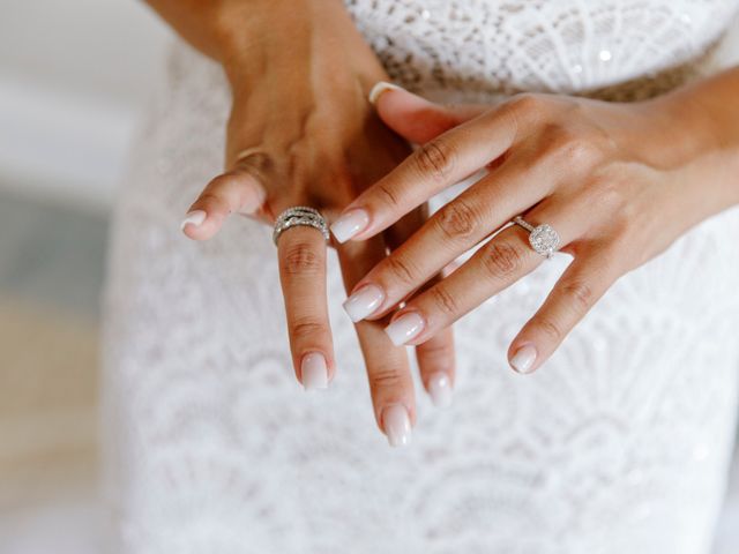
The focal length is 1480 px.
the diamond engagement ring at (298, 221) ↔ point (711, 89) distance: 0.17 meters
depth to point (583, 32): 0.57 meters
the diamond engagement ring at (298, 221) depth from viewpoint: 0.53 meters
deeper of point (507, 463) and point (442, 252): point (507, 463)
